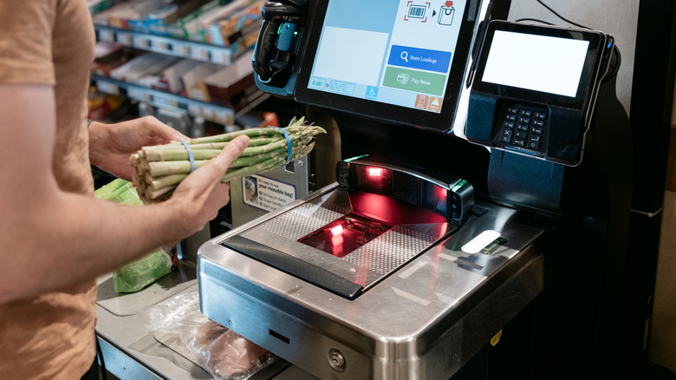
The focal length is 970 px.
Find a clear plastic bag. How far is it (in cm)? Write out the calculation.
Location: (208, 338)
Endpoints: (154, 305), (258, 370)
Span in pixels = √((258 − 154)² + (370 − 305)²) = 123 px
True span ≈ 17.2 cm
Distance from the camera = focal length × true span / span in pixels = 970 × 17.2 / 123 = 135.6 cm
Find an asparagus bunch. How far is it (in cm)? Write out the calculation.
Location: (250, 162)
Endpoints: (134, 174), (325, 131)
Span in pixels = √((325 − 134)² + (174 − 131)²) = 196 px
True span ≈ 24.3 cm
Distance from the camera = focal length × true span / span in pixels = 970 × 24.3 / 196 = 120.3 cm
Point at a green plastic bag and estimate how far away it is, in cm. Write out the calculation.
Location: (145, 264)
Endpoints: (116, 179), (146, 285)
Span in pixels = √((146 − 116)² + (285 − 179)²) = 110 px
True span ≈ 18.1 cm
Distance from the camera = focal length × true span / span in pixels = 970 × 18.1 / 110 = 159.6 cm
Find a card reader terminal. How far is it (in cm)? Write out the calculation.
Location: (536, 89)
Endpoints: (491, 147), (583, 30)
Span in pixels = √((583 − 491)² + (147 − 30)²) = 149 px
True span ≈ 18.2 cm
Distance from the camera = focal length × true span / span in pixels = 970 × 18.2 / 149 = 118.5 cm
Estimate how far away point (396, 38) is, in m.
1.314
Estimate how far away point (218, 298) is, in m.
1.267
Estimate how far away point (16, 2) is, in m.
0.916
